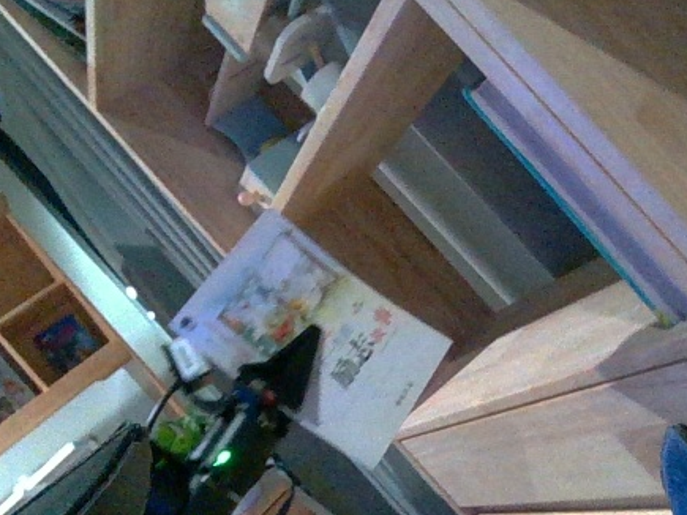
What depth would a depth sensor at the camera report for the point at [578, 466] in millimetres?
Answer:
648
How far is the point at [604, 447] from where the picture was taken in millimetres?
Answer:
600
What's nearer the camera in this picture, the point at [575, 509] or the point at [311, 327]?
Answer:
point at [311, 327]
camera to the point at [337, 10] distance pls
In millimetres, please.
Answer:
660
